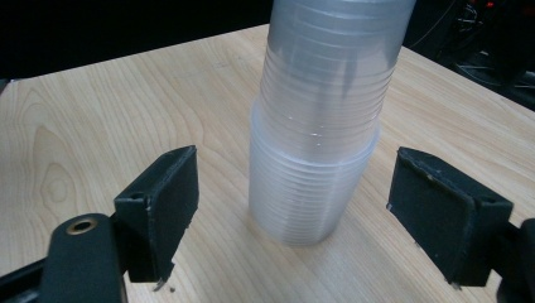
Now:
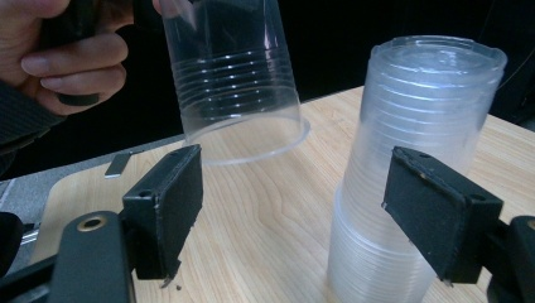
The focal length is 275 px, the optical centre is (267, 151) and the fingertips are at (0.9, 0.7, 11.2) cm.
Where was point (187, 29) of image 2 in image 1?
out of view
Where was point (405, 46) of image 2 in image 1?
out of view
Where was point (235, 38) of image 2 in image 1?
out of view
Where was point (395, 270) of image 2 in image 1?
[316, 186]
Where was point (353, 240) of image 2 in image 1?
[273, 158]
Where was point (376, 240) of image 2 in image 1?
[297, 154]
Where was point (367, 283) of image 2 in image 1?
[288, 204]
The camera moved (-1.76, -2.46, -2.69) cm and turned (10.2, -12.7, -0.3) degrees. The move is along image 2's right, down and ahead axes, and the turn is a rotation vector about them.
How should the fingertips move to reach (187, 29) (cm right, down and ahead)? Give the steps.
Same point in image 1: out of view, so can't triangulate
Depth ≈ 12.2 cm
Right of the camera = (x − centre x) × depth ÷ focal length = (187 − 267) × 12.2 ÷ 275 = -3.5 cm
Down from the camera = (y − centre y) × depth ÷ focal length = (29 − 151) × 12.2 ÷ 275 = -5.4 cm
Offset = (right, down, depth) − fingertips = (-3.5, -5.4, 12.2) − (0.9, 0.7, 11.2) = (-4.4, -6.1, 1.0) cm
Between the fingers? no
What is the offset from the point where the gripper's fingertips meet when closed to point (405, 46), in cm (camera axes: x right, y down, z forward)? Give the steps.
Same point in image 1: out of view, so can't triangulate
Depth ≈ 12.4 cm
Right of the camera = (x − centre x) × depth ÷ focal length = (405 − 267) × 12.4 ÷ 275 = 6.2 cm
Down from the camera = (y − centre y) × depth ÷ focal length = (46 − 151) × 12.4 ÷ 275 = -4.7 cm
Offset = (right, down, depth) − fingertips = (6.2, -4.7, 12.4) − (0.9, 0.7, 11.2) = (5.3, -5.4, 1.2) cm
Between the fingers? no
